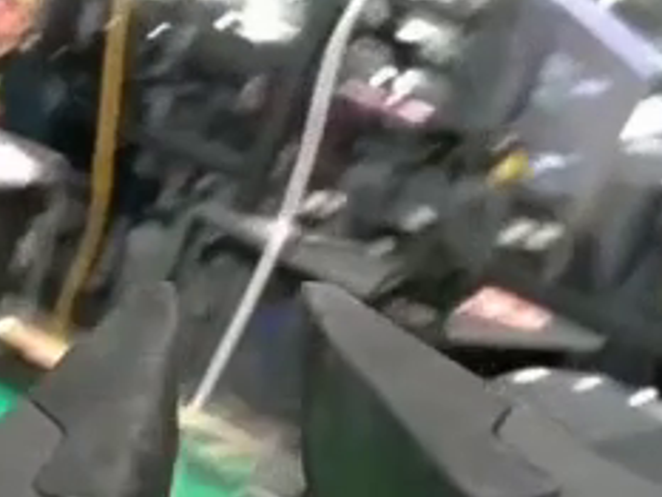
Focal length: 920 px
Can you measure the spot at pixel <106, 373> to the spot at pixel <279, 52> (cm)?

349.2 cm

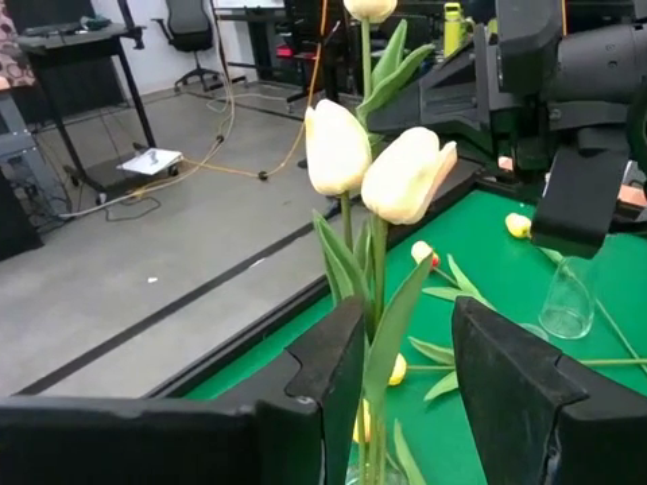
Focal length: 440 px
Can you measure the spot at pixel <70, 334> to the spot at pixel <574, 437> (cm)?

214.5 cm

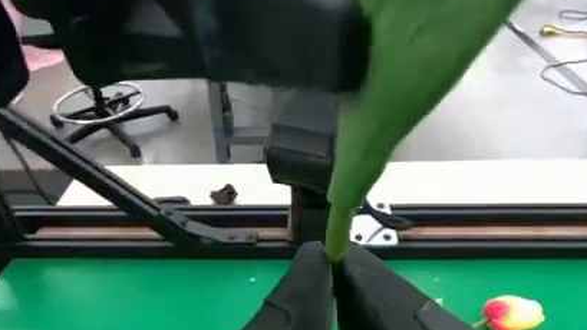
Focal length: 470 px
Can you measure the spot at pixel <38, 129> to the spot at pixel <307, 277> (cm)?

46.3 cm

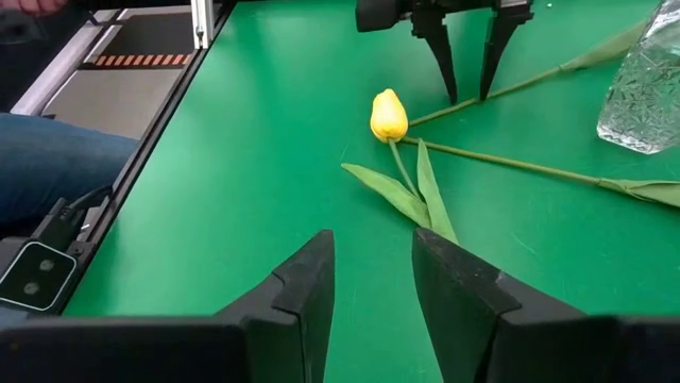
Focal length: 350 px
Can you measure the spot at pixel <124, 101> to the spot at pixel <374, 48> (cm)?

169.8 cm

